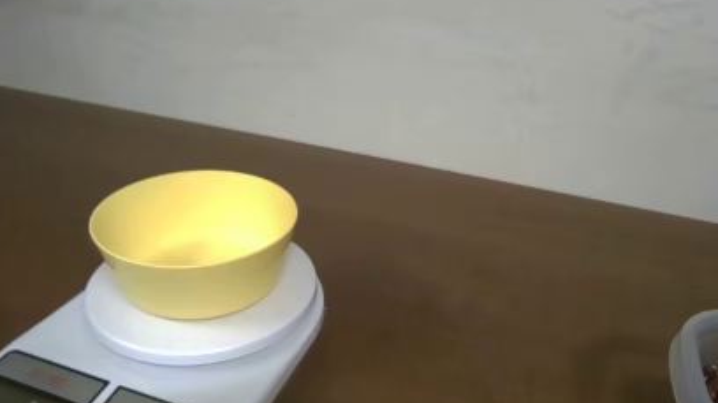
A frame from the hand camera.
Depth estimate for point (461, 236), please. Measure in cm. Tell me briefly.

Maybe 51.0 centimeters.

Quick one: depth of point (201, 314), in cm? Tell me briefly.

Around 32.1 centimeters.

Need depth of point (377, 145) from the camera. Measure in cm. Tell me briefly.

Roughly 65.9 centimeters.

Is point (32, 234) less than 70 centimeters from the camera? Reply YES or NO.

YES.

